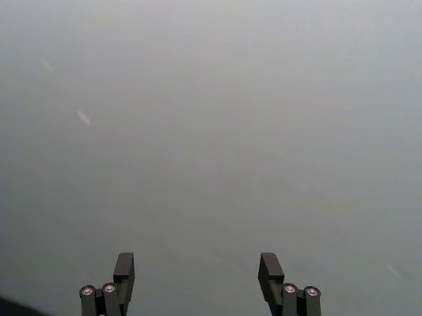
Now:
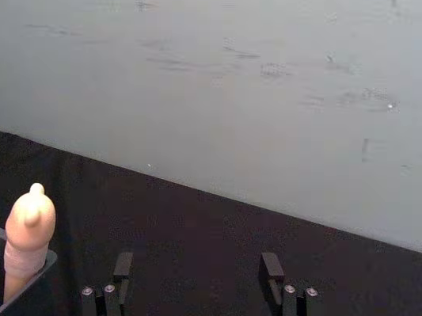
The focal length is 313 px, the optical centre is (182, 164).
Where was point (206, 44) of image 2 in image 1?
[199, 248]
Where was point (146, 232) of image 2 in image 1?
out of view
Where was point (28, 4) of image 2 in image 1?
[62, 206]
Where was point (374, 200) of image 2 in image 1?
out of view
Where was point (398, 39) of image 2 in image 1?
[345, 255]
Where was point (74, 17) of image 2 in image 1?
[97, 219]
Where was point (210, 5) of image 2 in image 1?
[201, 220]
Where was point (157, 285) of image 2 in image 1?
out of view
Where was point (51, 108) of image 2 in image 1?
[69, 287]
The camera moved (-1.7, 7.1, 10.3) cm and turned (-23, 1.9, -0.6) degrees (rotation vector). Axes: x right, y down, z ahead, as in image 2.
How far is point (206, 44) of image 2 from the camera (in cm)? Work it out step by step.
Match in image 1: (199, 248)
Lens distortion: small
With the camera's turn undone = (199, 248) rotated by (23, -1.9, 0.6) degrees = (188, 120)
Parallax in y = 120 - 44 = 76 px
Pixels from centre = 120 - 164 = -44 px
Depth = (focal length * move down - pixels from centre * move ahead) / parallax = (313 * 7.1 - (-44) * 10.3) / 76 = (2222.3 - (-453.2)) / 76 = 2675.5 / 76 = 35.2 cm
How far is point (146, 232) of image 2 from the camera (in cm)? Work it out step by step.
Match in image 1: out of view, so can't triangulate
Estimated depth ≈ 34.1 cm
